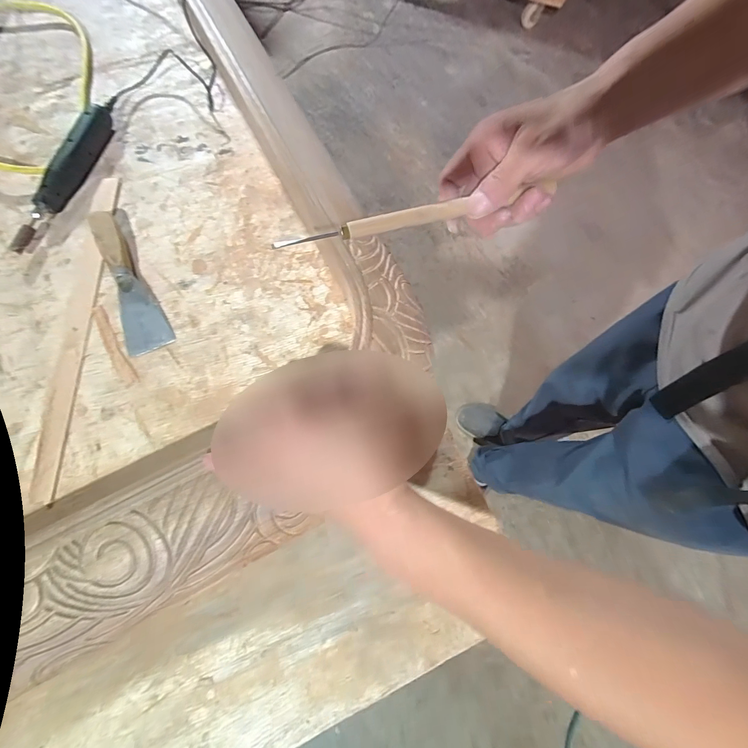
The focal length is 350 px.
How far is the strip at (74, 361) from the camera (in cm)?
36.3
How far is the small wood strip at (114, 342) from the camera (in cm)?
35.3
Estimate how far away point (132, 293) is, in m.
0.351
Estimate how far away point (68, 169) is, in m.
0.385
